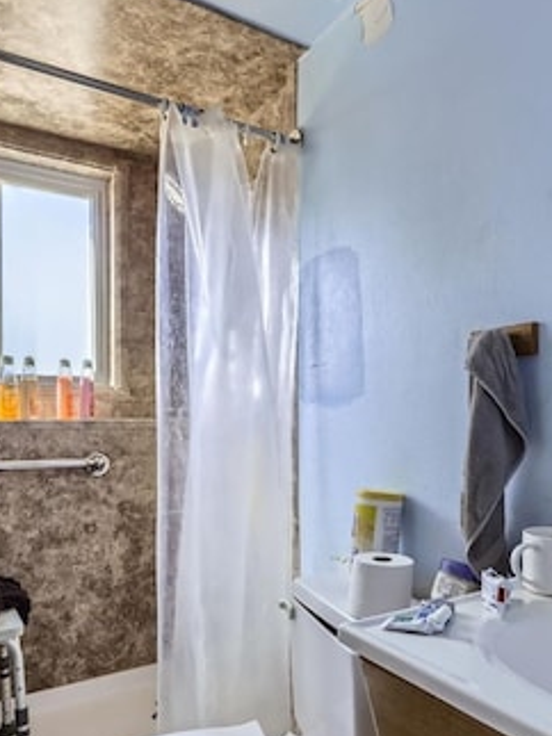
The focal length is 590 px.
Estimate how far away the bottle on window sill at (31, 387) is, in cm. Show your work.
Edge pixels: (28, 355), (30, 419)
True size ≈ 22.2 cm
Apparent size = √((30 - 28)² + (419 - 355)²) = 64 px
Depth = focal length × true size / apparent size = 590 × 22.2 / 64 = 204.7 cm
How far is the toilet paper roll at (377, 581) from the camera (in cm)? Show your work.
Edge pixels: (376, 551), (376, 616)
True size ≈ 11.3 cm
Apparent size = 616 - 551 = 65 px
Depth = focal length × true size / apparent size = 590 × 11.3 / 65 = 102.6 cm
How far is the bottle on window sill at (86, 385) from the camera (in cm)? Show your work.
Edge pixels: (86, 358), (86, 419)
True size ≈ 21.9 cm
Apparent size = 419 - 358 = 61 px
Depth = focal length × true size / apparent size = 590 × 21.9 / 61 = 211.8 cm
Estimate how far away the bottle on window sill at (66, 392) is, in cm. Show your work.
Edge pixels: (65, 358), (65, 419)
True size ≈ 21.8 cm
Apparent size = 419 - 358 = 61 px
Depth = focal length × true size / apparent size = 590 × 21.8 / 61 = 210.9 cm
